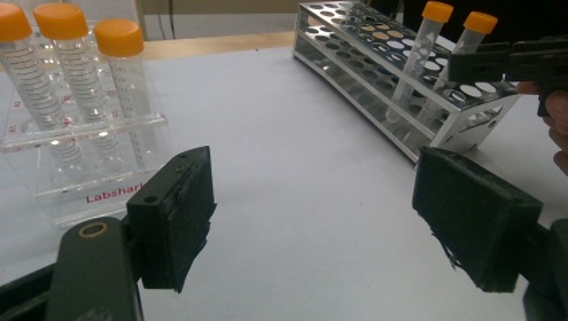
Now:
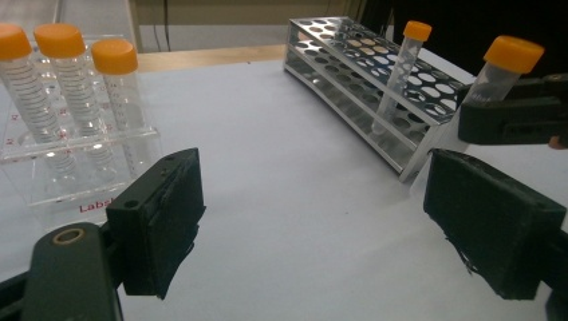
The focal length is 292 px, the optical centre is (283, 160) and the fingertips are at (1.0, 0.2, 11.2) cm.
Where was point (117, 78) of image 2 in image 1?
[122, 61]
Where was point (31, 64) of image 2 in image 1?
[33, 49]
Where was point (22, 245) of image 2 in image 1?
[28, 236]
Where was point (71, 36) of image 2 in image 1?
[73, 16]
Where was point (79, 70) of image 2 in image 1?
[83, 54]
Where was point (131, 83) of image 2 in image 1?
[137, 67]
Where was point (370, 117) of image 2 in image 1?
[384, 104]
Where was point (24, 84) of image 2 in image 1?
[26, 68]
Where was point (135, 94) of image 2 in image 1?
[142, 79]
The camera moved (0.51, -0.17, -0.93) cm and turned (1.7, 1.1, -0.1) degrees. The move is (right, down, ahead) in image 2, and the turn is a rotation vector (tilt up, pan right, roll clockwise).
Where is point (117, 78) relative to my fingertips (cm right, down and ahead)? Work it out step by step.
Match in image 1: (122, 61)
Lens distortion: small
Corrected for the turn = (122, 61) rotated by (-1.7, -1.1, 0.1) degrees = (116, 69)
Shift in y = 69 - 78 = -9 px, too small to triangulate
Depth by eye ≈ 15.4 cm
Right of the camera ≈ -8.9 cm
Down from the camera ≈ -4.4 cm
From the fingertips = (right, down, depth) - fingertips = (-8.9, -4.4, 15.4) - (1.0, 0.2, 11.2) = (-9.9, -4.6, 4.2) cm
If I closed now, would that point be between the fingertips? no
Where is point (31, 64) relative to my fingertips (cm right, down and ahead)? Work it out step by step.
Match in image 1: (33, 49)
Lens distortion: small
Corrected for the turn = (33, 49) rotated by (-1.7, -1.1, 0.1) degrees = (26, 57)
Shift in y = 57 - 64 = -7 px, too small to triangulate
Depth by eye ≈ 15.6 cm
Right of the camera ≈ -13.6 cm
Down from the camera ≈ -5.2 cm
From the fingertips = (right, down, depth) - fingertips = (-13.6, -5.2, 15.6) - (1.0, 0.2, 11.2) = (-14.6, -5.4, 4.4) cm
If I closed now, would that point be between the fingertips? no
